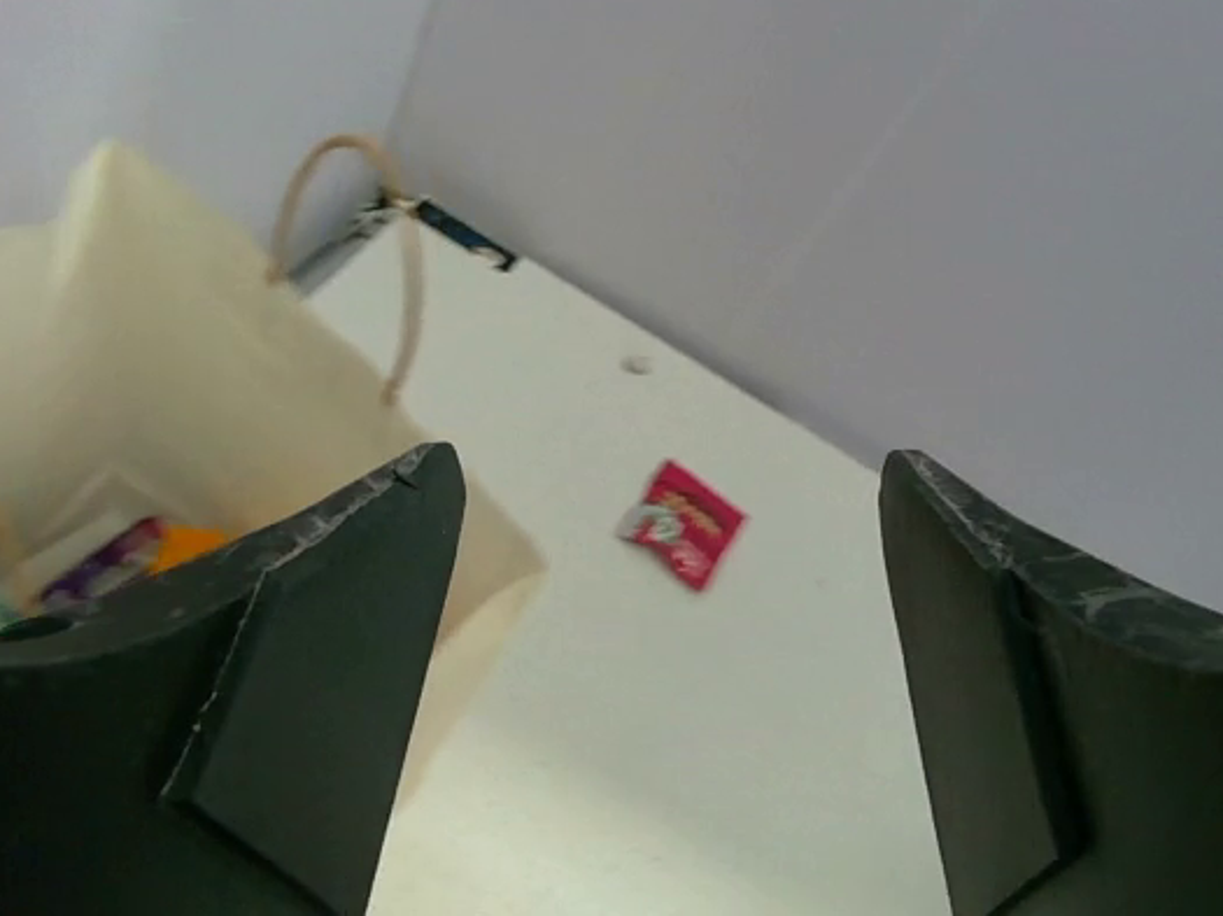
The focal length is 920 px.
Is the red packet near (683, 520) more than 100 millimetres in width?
no
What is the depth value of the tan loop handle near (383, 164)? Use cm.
About 84.0 centimetres from the camera.
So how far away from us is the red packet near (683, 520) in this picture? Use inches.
Roughly 30.8 inches from the viewpoint.
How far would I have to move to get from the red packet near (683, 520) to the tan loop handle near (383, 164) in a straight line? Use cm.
I get 42.6 centimetres.
